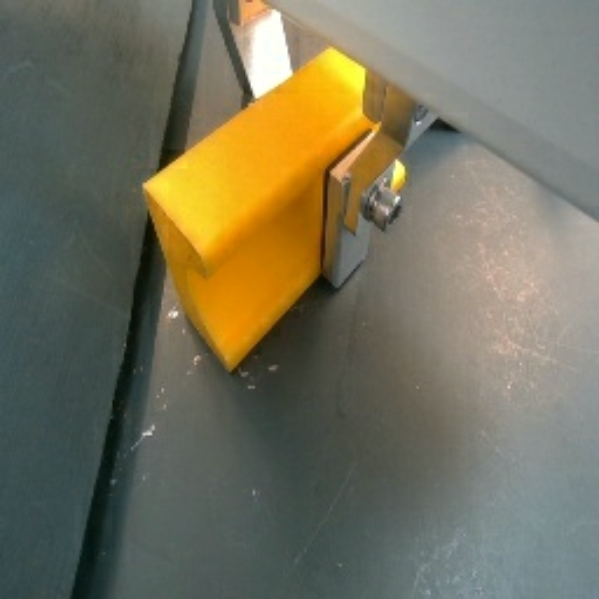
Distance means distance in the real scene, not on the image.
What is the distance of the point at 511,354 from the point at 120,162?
15.6cm

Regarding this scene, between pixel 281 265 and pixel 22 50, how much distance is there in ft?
0.350

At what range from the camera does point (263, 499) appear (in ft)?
0.357

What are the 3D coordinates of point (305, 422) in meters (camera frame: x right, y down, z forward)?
(0.004, 0.030, 0.119)

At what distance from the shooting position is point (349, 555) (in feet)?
0.337

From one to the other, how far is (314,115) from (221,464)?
84 millimetres

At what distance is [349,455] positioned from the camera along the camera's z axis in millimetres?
115

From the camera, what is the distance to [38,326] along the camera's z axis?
102 mm

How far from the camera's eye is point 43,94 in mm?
125

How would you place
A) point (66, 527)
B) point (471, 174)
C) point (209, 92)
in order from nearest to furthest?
point (66, 527)
point (471, 174)
point (209, 92)

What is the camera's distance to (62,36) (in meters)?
0.139

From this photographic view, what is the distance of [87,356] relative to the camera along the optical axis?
0.109 m

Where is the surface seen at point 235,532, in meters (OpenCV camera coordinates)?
(-0.017, 0.051, 0.105)

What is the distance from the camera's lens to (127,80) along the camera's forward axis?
156mm

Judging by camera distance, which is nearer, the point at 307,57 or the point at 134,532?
the point at 134,532

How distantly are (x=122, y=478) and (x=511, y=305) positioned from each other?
0.144 meters

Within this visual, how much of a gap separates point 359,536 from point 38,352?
9.8 centimetres

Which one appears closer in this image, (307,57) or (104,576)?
(104,576)

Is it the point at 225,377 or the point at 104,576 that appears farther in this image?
the point at 225,377

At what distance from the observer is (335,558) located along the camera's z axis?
0.336ft

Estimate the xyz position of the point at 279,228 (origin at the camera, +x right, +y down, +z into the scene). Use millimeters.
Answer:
(-4, -16, 107)

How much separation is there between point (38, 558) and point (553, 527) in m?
0.139

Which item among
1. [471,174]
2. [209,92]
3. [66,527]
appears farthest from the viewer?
[209,92]
